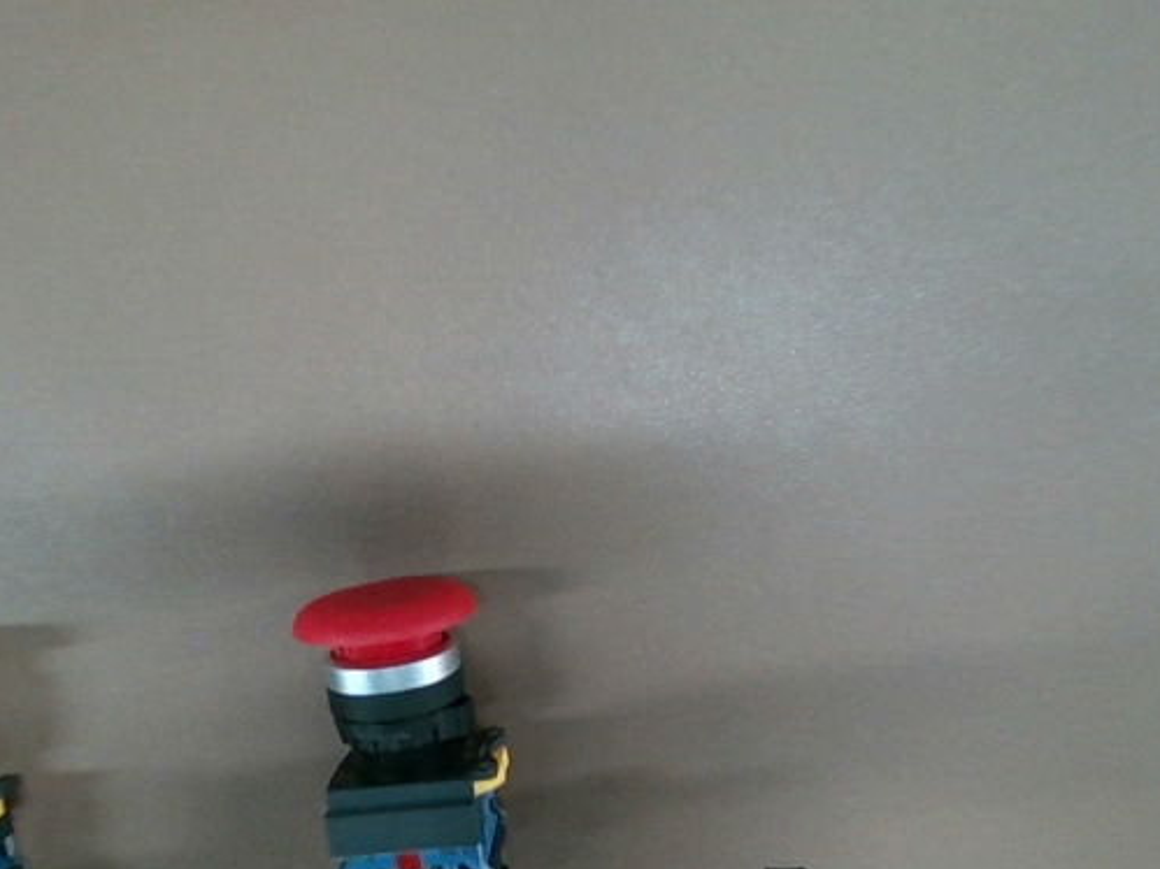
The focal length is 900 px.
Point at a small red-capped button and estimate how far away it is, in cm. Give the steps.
Pixel: (384, 621)
Opposite edges: (300, 639), (475, 604)
Size in pixels = √((475 - 300)² + (639 - 604)²) = 178 px
Physical size ≈ 3.8 cm
Distance = focal length · physical size / size in pixels = 900 · 3.8 / 178 = 19.2 cm
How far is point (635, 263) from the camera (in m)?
0.201
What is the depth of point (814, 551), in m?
0.209
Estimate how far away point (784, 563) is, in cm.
21.0
